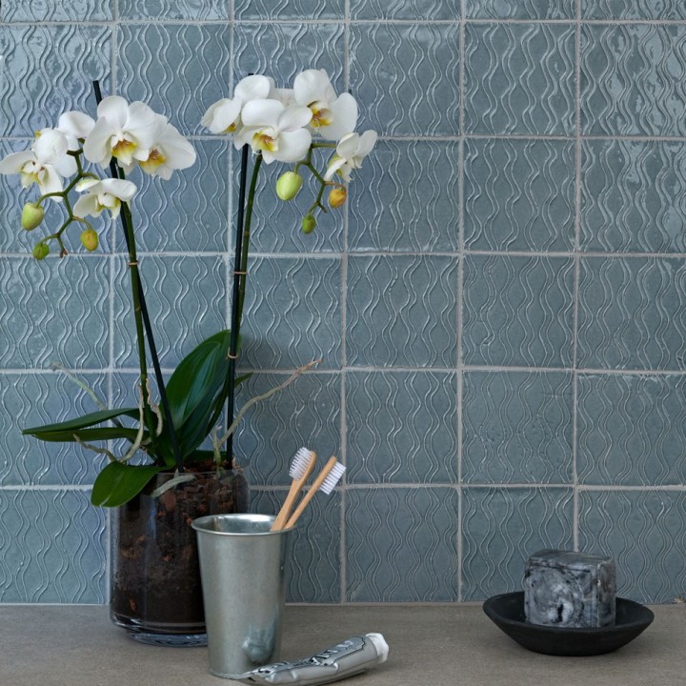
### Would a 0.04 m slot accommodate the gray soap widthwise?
no

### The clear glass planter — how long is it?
0.16 m

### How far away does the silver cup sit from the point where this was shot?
1.21 m

